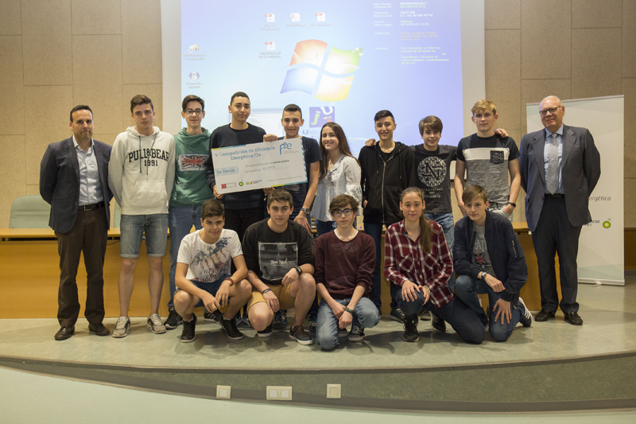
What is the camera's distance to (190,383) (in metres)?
2.08

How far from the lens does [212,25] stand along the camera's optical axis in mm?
4668

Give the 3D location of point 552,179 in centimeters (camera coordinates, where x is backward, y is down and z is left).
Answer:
(-298, -24, -174)

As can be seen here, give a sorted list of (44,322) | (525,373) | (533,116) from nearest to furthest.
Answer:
(525,373), (44,322), (533,116)

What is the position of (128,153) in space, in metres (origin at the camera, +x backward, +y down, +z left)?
(-2.81, -0.41, 1.33)

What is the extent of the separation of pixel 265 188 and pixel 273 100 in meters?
2.12

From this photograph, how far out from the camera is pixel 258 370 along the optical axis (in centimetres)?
201

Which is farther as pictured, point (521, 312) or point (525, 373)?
point (521, 312)

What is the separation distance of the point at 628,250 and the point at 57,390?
609 cm

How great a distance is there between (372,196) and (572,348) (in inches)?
61.6

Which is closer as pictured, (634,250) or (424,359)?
(424,359)

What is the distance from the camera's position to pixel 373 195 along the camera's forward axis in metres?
3.01

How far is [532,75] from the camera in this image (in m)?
5.02

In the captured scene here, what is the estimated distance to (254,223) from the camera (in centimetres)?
275

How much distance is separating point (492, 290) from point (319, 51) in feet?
11.1

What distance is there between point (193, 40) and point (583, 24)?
4.78 m

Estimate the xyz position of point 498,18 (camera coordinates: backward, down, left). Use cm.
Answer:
(-497, -240, -224)

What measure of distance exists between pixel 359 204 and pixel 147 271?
177 centimetres

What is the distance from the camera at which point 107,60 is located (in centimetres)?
496

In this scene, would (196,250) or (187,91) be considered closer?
(196,250)

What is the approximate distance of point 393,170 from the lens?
2.99m

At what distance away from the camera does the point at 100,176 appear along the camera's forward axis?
2787 millimetres

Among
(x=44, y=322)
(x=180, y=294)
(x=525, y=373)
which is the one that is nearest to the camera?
(x=525, y=373)
